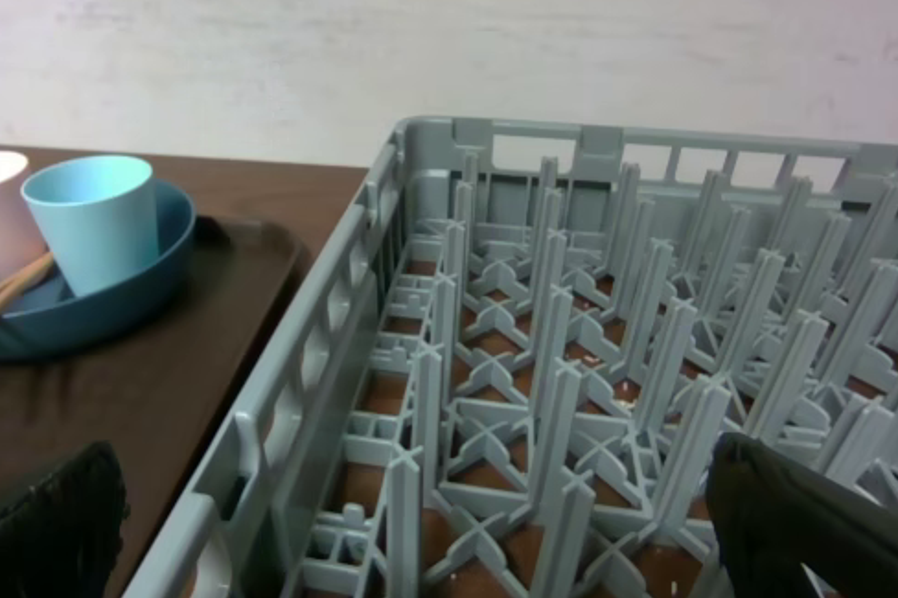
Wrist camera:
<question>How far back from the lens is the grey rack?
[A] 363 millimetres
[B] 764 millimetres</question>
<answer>A</answer>
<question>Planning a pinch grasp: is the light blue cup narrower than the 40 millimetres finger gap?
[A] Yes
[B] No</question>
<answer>B</answer>
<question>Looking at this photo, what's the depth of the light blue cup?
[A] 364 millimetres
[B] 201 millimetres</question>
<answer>A</answer>
